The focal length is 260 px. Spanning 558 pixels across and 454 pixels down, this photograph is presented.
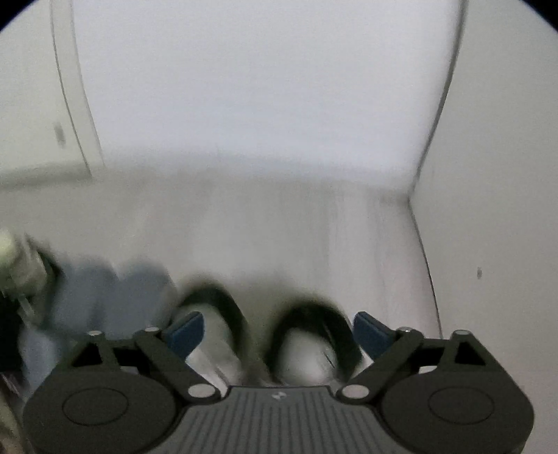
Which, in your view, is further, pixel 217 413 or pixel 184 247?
pixel 184 247

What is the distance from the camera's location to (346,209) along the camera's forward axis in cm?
50.5

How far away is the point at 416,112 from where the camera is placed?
1.231ft

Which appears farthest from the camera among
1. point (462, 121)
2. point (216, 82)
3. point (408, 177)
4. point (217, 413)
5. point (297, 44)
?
point (408, 177)

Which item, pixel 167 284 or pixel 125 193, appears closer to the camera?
pixel 167 284

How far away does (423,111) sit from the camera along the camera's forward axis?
14.52 inches

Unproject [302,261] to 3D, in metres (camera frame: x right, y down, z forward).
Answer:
(0.031, 0.022, 0.412)

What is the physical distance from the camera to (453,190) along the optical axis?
322mm

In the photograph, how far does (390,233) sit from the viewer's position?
18.23 inches

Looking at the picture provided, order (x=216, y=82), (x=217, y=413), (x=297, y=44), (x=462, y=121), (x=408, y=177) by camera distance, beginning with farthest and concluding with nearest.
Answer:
(x=408, y=177), (x=216, y=82), (x=297, y=44), (x=462, y=121), (x=217, y=413)

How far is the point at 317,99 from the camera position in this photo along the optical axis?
40.1 centimetres

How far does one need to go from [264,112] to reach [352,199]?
0.253m

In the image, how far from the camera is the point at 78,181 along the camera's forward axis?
59.7 cm

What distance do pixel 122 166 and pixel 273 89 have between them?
0.436 meters

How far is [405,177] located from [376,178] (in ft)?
0.205

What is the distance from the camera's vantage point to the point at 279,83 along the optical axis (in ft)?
1.281

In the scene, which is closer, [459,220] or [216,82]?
[459,220]

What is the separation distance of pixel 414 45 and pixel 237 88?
1.056 ft

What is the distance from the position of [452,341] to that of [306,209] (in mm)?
438

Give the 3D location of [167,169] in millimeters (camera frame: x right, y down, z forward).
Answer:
(-272, -184, 552)

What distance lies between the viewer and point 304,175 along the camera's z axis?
0.521 meters

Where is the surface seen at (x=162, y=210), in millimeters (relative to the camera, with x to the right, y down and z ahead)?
(-249, -75, 491)

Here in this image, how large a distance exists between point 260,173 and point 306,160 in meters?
0.104
